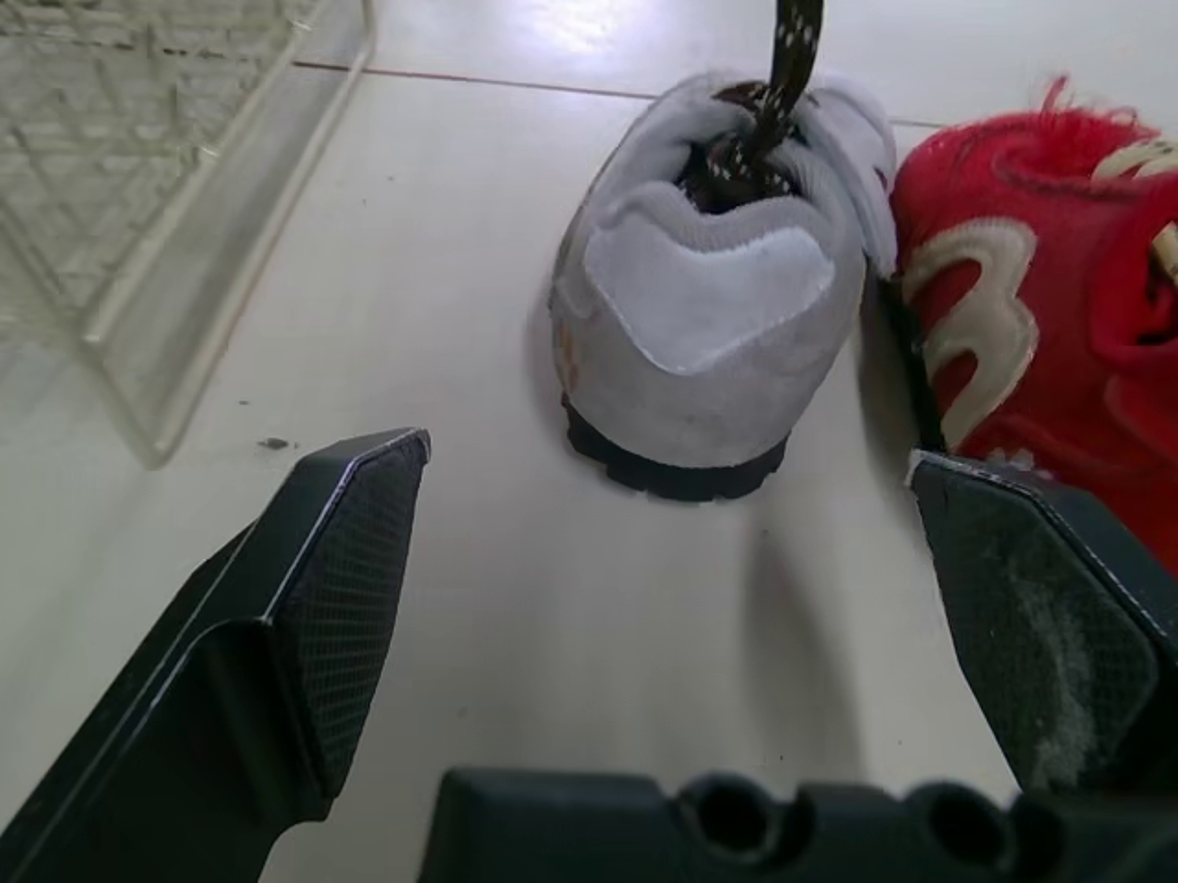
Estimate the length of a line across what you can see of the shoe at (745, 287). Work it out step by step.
Actual span ~ 5.5 cm
Edge pixels: (587, 197), (841, 343)
Apparent span = sqrt((841 - 587)**2 + (343 - 197)**2) = 293 px
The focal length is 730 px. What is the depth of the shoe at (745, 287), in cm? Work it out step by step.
Distance = focal length * actual span / apparent span = 730 * 5.5 / 293 = 13.7 cm
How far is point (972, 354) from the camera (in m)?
0.15
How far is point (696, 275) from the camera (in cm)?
12.6
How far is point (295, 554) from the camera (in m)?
0.07
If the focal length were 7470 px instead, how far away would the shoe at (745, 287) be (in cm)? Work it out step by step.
Distance = focal length * actual span / apparent span = 7470 * 5.5 / 293 = 140.2 cm
